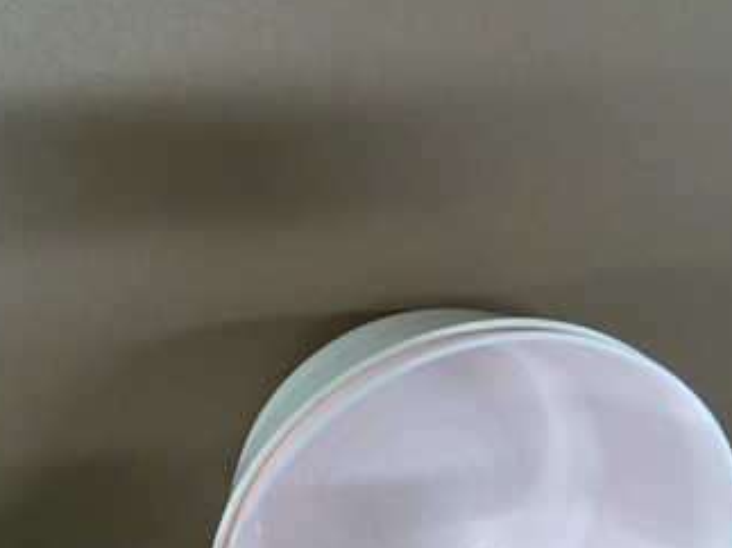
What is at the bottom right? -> Stacked pale round bowls
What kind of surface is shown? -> A plain brown surface
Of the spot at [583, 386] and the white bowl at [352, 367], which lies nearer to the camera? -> white bowl at [352, 367]
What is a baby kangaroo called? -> A joey
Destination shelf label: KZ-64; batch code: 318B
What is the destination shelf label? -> The destination shelf label is KZ-64.
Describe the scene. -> Pale bowls appear stacked together at the lower right, with a light pink interior facing the camera. They are on a plain brown surface with soft dark shadows, and the rest of the view is empty.
